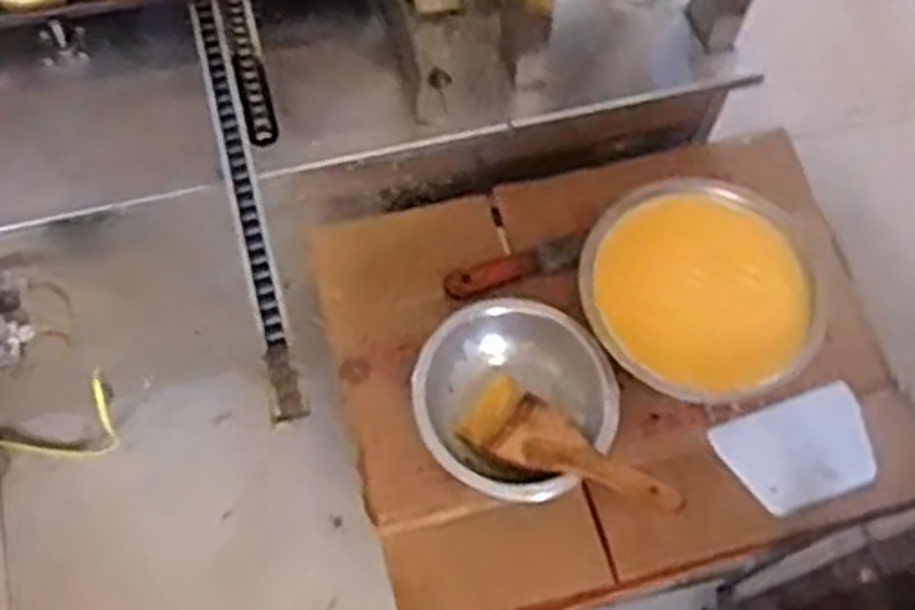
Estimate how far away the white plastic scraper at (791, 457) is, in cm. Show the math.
Opposite edges: (722, 462), (861, 410)
Real size across the line of sight ~ 14.1 cm
Size in pixels = sqrt((861 - 722)**2 + (462 - 410)**2) = 148 px
Focal length ~ 1030 px
Depth = focal length * real size / size in pixels = 1030 * 14.1 / 148 = 98.1 cm
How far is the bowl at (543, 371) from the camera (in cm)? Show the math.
Opposite edges: (411, 399), (620, 399)
Real size across the line of sight ~ 19.3 cm
Size in pixels = 620 - 411 = 209 px
Depth = focal length * real size / size in pixels = 1030 * 19.3 / 209 = 95.1 cm
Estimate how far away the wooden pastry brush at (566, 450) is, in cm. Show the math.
Opposite edges: (488, 382), (676, 511)
Real size across the line of sight ~ 20.4 cm
Size in pixels = sqrt((676 - 488)**2 + (511 - 382)**2) = 228 px
Depth = focal length * real size / size in pixels = 1030 * 20.4 / 228 = 92.2 cm
